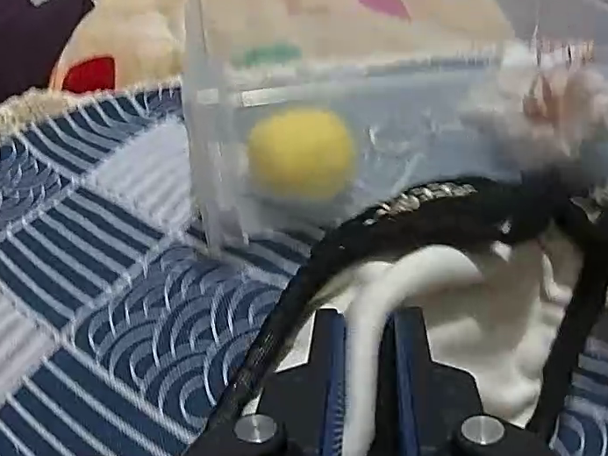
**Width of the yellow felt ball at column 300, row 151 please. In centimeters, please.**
4.3 centimeters

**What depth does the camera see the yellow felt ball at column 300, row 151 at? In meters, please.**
0.208 meters

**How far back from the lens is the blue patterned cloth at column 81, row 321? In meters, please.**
0.189 meters

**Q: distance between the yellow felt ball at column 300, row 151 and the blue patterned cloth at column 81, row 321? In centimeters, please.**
11.3 centimeters

